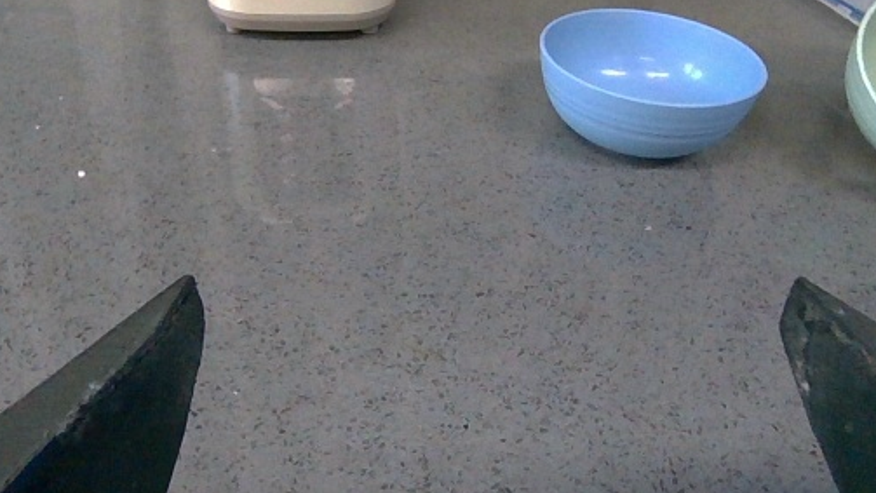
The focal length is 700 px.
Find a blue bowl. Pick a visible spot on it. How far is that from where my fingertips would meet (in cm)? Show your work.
Where the fingertips would meet: at (482, 303), depth ≈ 10.2 cm
Blue bowl: at (648, 84), depth ≈ 47.6 cm
Forward = object depth - fingertip depth = 47.6 - 10.2 = 37.4 cm
Right of the fingertips ≈ 14.7 cm
Down from the fingertips ≈ -7.1 cm
Distance = √(forward² + right² + down²) = √(37.4² + 14.7² + (-7.1)²) = 40.8 cm
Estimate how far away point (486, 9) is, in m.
0.630
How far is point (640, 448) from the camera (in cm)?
25.7
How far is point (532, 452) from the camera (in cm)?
25.4
